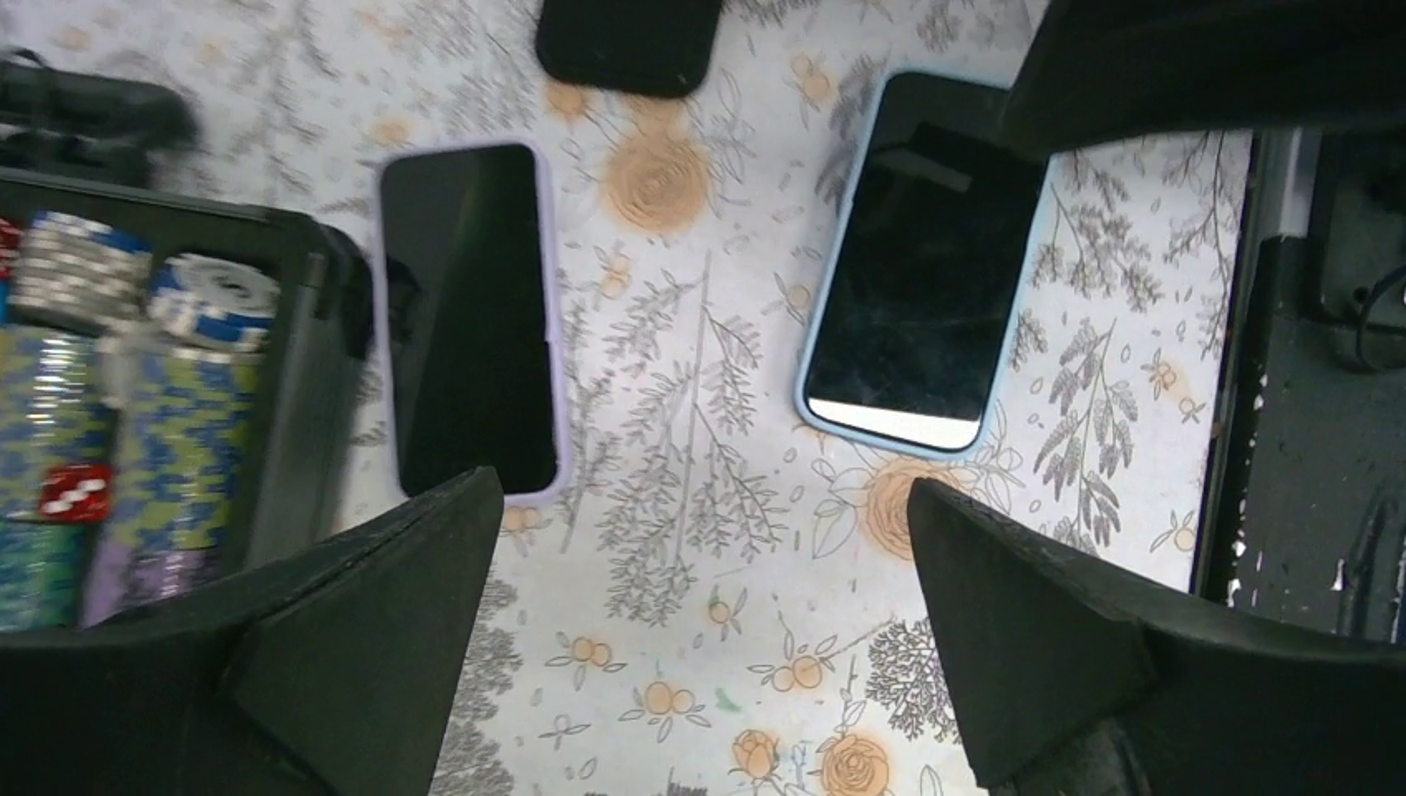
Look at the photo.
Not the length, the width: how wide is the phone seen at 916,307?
Somewhere near 7.1 centimetres.
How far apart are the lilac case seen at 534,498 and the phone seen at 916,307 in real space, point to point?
Looks like 16.8 centimetres.
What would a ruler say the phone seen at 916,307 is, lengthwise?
It's about 14.8 centimetres long.
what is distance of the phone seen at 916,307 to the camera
27.7 centimetres or so.
